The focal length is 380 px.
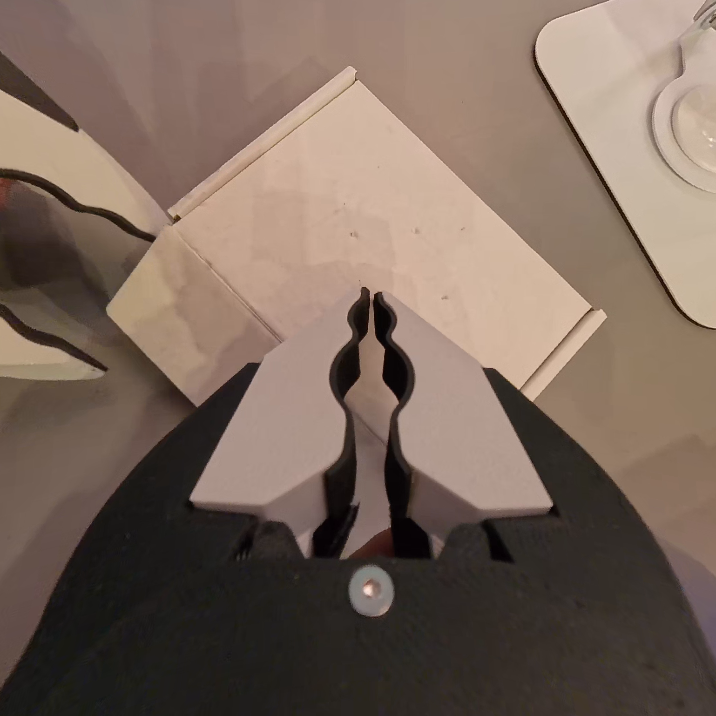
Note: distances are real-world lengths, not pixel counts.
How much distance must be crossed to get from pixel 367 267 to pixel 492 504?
0.109m

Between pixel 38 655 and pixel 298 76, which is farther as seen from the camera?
pixel 298 76

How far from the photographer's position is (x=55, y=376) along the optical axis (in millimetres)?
156

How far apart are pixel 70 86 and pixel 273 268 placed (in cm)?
17.7

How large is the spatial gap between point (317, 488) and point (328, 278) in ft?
0.323

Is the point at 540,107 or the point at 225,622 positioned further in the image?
the point at 540,107

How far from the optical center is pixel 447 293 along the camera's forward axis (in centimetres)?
15.5

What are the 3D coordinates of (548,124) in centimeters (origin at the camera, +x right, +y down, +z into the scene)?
(12.2, -15.1, 22.5)

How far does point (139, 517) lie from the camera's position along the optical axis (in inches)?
2.57

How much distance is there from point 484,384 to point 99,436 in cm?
18.6

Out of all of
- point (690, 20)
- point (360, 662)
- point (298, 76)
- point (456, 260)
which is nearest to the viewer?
point (360, 662)

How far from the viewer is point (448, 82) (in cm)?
22.2

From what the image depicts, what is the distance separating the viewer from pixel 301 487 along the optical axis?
6.9 cm

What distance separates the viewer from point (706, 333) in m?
0.220

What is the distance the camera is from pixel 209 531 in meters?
0.063

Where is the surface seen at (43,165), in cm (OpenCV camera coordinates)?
(-11.0, -6.9, 13.1)

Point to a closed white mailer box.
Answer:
(358, 215)

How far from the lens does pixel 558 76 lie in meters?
0.225
